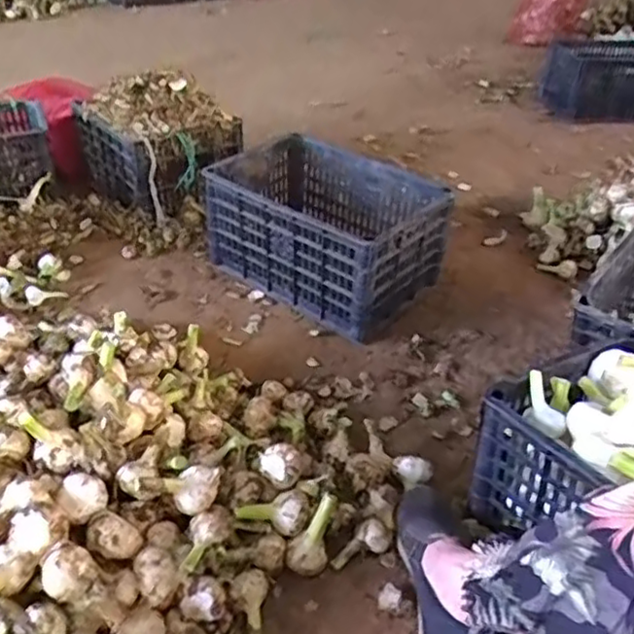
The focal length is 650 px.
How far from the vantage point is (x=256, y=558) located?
0.824 metres

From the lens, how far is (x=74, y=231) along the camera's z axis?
1478 mm

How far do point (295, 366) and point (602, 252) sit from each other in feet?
2.322

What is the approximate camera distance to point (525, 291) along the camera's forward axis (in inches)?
53.43

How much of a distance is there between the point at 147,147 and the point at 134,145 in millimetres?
33

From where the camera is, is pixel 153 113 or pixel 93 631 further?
pixel 153 113

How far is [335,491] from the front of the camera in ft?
3.013

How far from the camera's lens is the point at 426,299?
1301 mm

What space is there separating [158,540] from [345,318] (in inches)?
22.43

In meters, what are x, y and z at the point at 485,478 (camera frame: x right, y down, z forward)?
(0.225, 0.216, 0.871)

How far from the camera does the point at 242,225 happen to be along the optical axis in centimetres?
128.4

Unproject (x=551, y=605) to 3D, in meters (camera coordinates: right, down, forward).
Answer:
(0.219, 0.269, 0.608)

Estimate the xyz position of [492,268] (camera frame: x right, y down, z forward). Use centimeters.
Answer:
(37.6, -10.3, 139.8)

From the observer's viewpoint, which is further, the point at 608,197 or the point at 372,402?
the point at 608,197

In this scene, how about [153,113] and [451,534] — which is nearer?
[451,534]

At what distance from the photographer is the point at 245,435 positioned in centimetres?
98.1

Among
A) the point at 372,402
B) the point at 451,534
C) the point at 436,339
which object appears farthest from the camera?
the point at 436,339

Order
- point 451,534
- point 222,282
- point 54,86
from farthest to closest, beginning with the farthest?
point 54,86 > point 222,282 > point 451,534

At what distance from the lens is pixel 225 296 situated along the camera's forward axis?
1.336 meters

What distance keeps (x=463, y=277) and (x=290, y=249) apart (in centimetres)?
39.1

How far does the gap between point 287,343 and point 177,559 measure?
55.0 centimetres

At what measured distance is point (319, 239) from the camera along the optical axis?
116.9 cm

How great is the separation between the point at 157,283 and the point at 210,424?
19.83 inches
